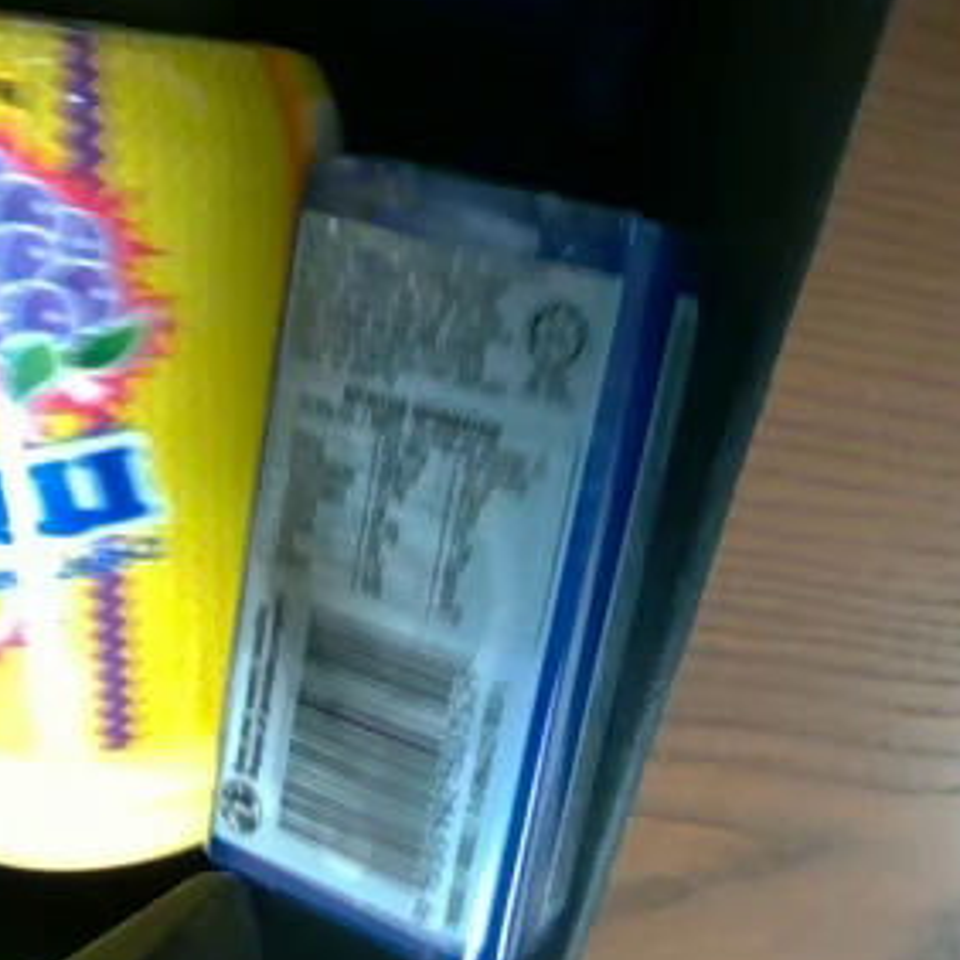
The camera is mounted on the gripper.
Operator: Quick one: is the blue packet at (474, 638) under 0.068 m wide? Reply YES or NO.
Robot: YES
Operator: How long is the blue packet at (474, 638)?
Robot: 0.076 m
